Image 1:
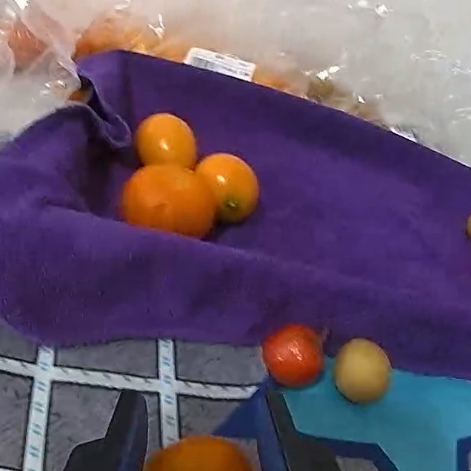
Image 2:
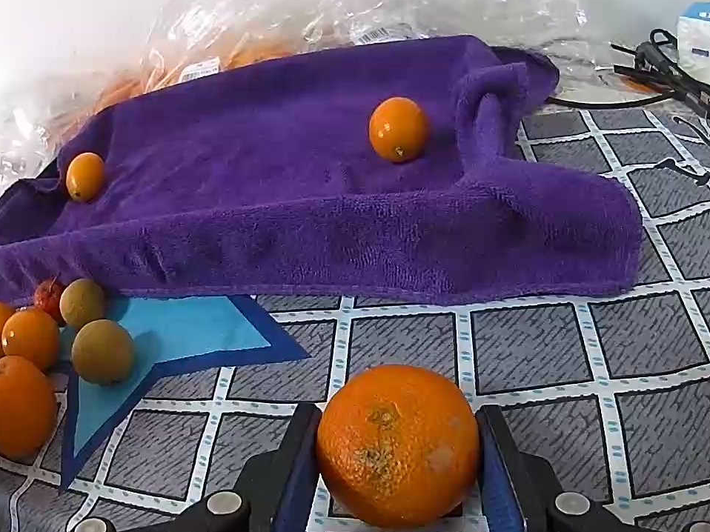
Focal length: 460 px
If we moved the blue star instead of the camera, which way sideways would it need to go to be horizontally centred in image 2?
Right.
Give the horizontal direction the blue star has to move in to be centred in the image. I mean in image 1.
Left.
